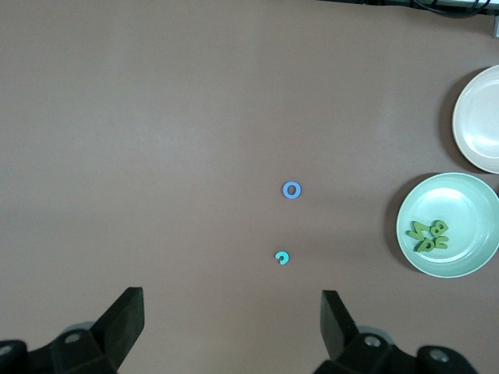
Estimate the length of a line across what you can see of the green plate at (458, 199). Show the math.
Physical size ≈ 19.8 cm
Opposite edges: (447, 173), (447, 277)
Size in pixels = 277 − 173 = 104 px
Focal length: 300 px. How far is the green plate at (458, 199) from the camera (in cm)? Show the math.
Depth = focal length × physical size / size in pixels = 300 × 19.8 / 104 = 57.1 cm
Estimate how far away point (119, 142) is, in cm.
57.0
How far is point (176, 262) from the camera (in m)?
0.588
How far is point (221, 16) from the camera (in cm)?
55.1
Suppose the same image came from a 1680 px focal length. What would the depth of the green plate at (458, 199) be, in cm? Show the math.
Depth = focal length × physical size / size in pixels = 1680 × 19.8 / 104 = 319.8 cm
